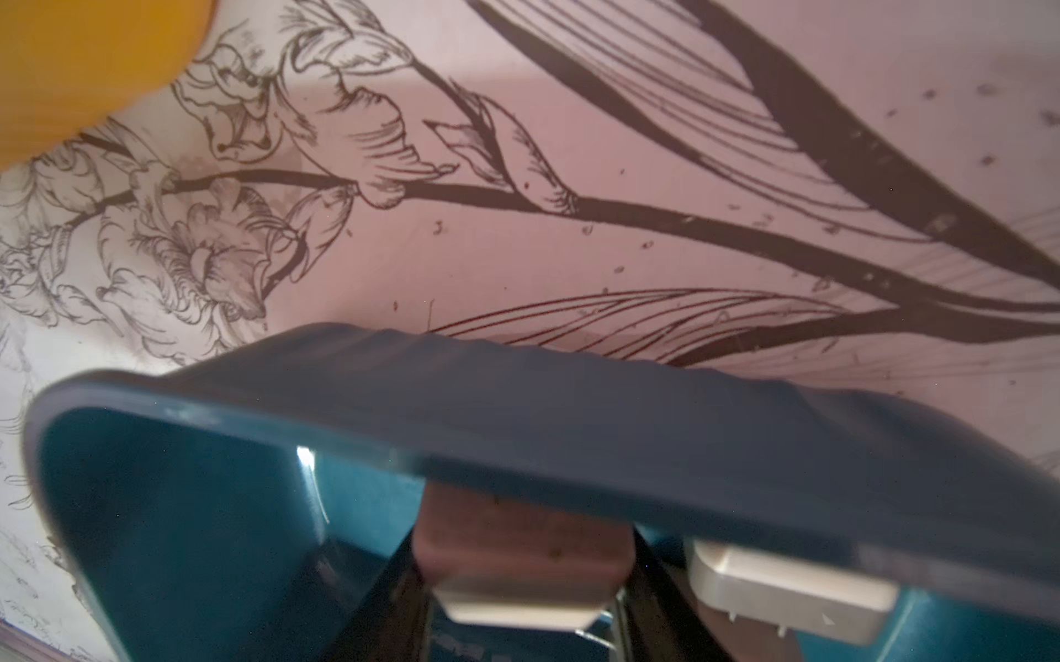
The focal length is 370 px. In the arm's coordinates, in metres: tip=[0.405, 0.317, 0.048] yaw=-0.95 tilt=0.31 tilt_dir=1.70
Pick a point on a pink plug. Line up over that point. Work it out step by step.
Pink plug: at (521, 550)
Going straight down, the gripper lands at: (524, 537)
Error right in the image ≈ 0.005 m
Error up in the image ≈ 0.022 m (as if seen from straight overhead; perspective puts the point's pixel below the landing spot)
Image right, in the arm's axes = (cos(yaw), sin(yaw)) = (cos(-0.95), sin(-0.95)) = (0.582, -0.813)
Image up, in the arm's axes = (-sin(yaw), cos(yaw)) = (0.813, 0.582)
Move = error right * image right + error up * image up = 0.005 * (0.582, -0.813) + 0.022 * (0.813, 0.582) = (0.021, 0.009) m
New position = tip + move = (0.405, 0.317) + (0.021, 0.009) = (0.426, 0.326) m
Distance to move = sqrt(0.021^2 + 0.009^2) = 0.023 m
Already lined up (within 0.02 m)? 0.023 >= 0.02, so no
